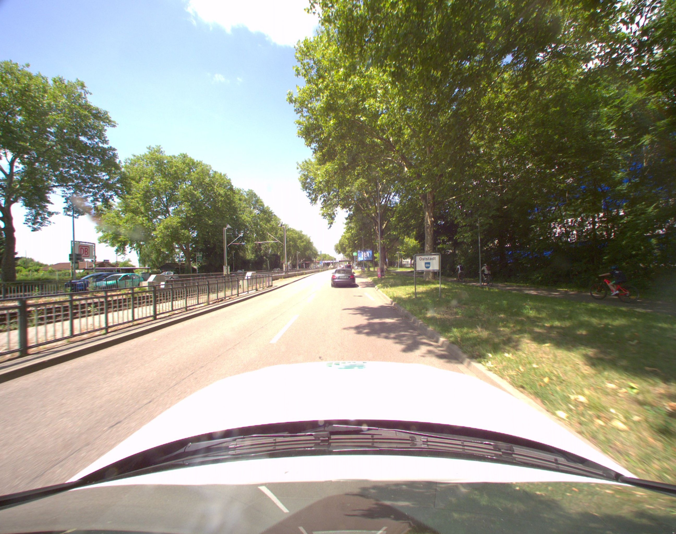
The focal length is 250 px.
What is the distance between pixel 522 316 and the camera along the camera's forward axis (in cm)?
596

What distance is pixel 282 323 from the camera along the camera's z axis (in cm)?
703

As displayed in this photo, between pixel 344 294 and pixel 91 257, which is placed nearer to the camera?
pixel 344 294

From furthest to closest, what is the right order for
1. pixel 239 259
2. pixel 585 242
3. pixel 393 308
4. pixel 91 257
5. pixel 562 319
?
pixel 239 259, pixel 91 257, pixel 585 242, pixel 393 308, pixel 562 319

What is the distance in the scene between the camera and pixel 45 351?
443 cm

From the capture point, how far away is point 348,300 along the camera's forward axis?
11.8 m

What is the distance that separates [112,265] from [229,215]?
2191 centimetres

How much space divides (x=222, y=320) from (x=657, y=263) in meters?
20.5

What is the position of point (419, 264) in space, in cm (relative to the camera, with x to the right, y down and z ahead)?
(303, -4, 1003)

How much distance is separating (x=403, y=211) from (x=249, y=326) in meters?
23.5

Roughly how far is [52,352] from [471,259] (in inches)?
1173

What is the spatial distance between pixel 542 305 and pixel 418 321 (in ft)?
13.8

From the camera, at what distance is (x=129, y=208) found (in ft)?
124

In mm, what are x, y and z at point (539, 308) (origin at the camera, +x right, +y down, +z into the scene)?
(5439, 1177, 7003)

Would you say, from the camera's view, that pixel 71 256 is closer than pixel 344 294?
No

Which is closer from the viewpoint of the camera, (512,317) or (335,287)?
(512,317)

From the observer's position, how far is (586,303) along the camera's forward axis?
9804 millimetres

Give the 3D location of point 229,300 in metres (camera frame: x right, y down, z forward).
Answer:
(-5.14, 1.57, 11.45)

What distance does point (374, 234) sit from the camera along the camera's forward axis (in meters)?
48.4

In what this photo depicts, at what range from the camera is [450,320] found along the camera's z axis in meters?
6.07

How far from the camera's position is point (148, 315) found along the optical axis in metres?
7.79

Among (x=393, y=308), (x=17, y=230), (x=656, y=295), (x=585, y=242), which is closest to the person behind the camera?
(x=393, y=308)

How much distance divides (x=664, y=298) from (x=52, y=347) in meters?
20.7
